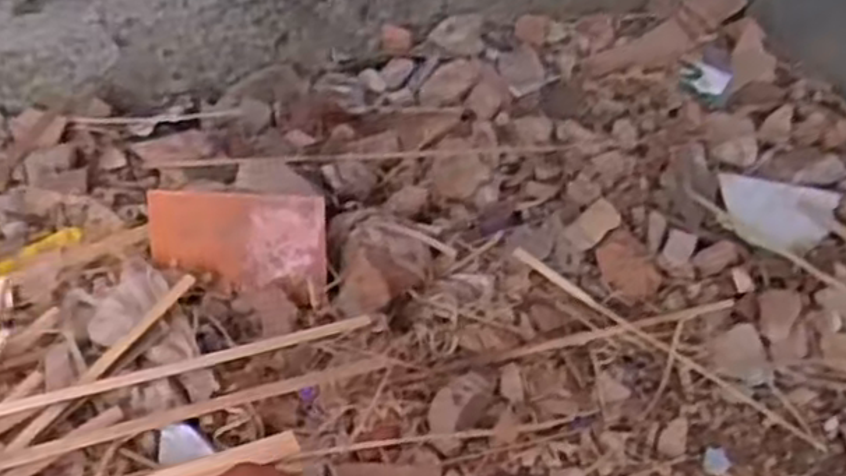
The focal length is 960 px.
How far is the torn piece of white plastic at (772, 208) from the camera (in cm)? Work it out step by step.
Endpoints: (718, 181), (839, 202)
Physical size ≈ 16.6 cm
Size in pixels = √((839 - 718)² + (202 - 181)²) = 123 px
Distance = focal length × physical size / size in pixels = 960 × 16.6 / 123 = 129.6 cm
